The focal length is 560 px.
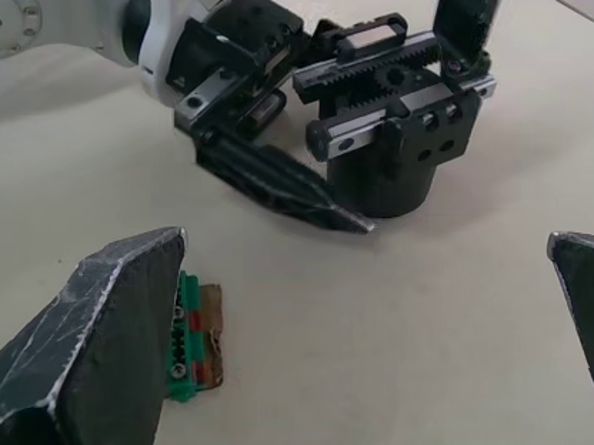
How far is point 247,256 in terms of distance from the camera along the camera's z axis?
224mm

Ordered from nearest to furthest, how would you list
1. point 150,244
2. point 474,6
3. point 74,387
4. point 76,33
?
point 74,387 < point 150,244 < point 474,6 < point 76,33

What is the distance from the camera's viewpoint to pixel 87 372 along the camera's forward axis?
0.218 ft

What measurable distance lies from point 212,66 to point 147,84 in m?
0.03

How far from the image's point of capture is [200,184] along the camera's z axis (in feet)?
0.80

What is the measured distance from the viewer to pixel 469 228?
23.0cm

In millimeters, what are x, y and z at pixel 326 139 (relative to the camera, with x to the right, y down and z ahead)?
(10, -29, 190)

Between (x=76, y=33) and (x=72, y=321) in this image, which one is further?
(x=76, y=33)

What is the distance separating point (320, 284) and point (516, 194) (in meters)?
0.10

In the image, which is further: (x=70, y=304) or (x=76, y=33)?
(x=76, y=33)

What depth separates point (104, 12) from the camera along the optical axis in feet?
0.80

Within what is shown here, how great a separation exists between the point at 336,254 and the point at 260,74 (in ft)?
0.26

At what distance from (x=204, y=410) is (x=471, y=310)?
0.334 feet

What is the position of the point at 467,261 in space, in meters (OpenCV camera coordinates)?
(0.068, 0.015, 0.222)

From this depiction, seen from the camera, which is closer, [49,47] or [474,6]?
[474,6]

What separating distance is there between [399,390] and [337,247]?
0.06 m

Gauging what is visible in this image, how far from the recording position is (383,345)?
0.20 m

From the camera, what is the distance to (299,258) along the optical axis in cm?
22.3

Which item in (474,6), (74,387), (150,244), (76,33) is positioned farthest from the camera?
(76,33)

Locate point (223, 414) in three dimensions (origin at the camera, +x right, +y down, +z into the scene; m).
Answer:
(-0.023, 0.062, 0.190)

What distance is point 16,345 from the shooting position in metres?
0.07

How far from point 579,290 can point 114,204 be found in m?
0.19

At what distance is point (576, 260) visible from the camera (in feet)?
0.30
